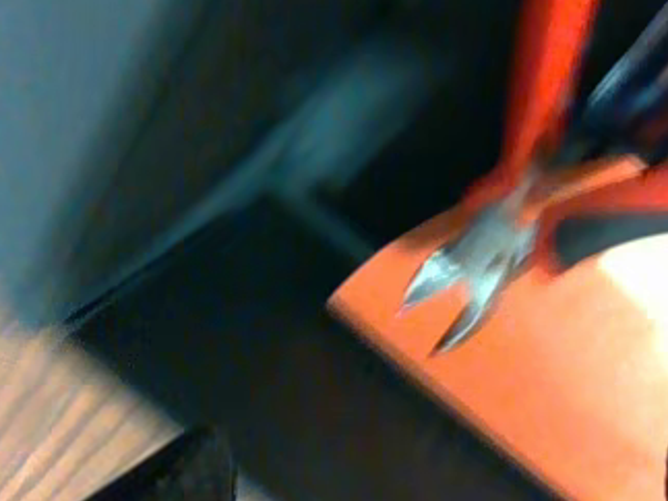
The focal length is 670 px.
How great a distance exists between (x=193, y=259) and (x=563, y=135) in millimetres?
83

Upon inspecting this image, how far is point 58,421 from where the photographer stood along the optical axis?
263mm

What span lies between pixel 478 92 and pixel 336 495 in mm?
92

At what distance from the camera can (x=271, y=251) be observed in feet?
0.543

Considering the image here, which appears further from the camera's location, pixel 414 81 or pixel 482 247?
pixel 414 81

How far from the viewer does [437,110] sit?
0.158m

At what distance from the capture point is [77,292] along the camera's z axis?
0.125 metres

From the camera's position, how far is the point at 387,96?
0.161m

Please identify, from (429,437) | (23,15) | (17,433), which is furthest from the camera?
(17,433)

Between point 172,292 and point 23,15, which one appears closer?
point 23,15

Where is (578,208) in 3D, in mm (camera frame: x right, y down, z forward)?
(41, -7, 108)

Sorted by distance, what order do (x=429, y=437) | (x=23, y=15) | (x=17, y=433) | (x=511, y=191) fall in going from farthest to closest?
(x=17, y=433) > (x=429, y=437) > (x=511, y=191) > (x=23, y=15)

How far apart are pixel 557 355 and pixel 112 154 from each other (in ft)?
0.310

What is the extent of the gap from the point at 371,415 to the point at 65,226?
0.234ft

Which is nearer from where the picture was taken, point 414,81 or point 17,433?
point 414,81

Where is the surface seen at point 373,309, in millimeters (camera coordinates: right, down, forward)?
(9, 13, 154)

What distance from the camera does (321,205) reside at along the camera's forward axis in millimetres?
180

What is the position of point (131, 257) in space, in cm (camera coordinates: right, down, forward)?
(-3.7, 0.1, 13.5)

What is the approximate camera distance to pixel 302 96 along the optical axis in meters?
0.161

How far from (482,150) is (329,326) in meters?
0.055

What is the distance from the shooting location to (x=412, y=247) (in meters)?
0.144

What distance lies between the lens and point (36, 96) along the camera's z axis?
0.104 m

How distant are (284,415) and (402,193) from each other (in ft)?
0.208
